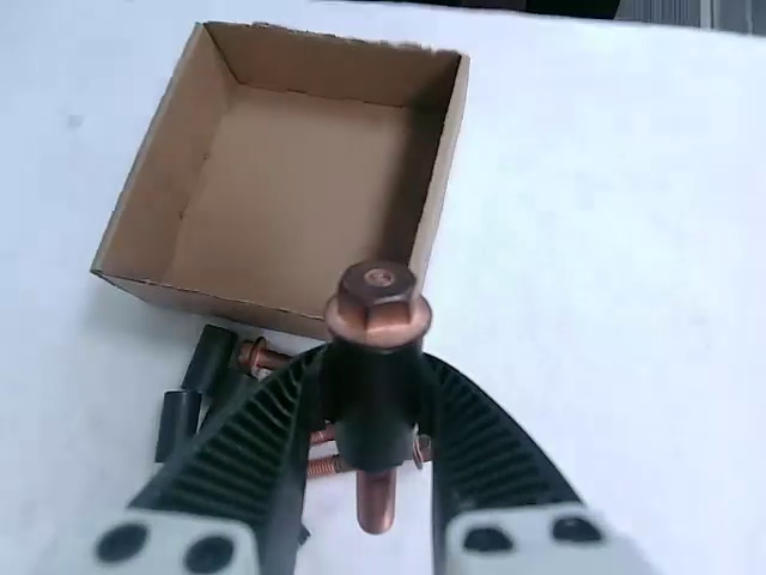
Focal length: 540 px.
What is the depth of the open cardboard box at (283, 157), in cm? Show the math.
Actual span ≈ 15.7 cm
Edge pixels: (247, 323), (311, 34)
Apparent span = √((311 − 247)² + (323 − 34)²) = 296 px
Distance = focal length × actual span ÷ apparent span = 540 × 15.7 ÷ 296 = 28.6 cm
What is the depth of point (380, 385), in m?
0.119
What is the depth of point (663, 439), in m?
0.252
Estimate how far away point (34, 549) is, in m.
0.265
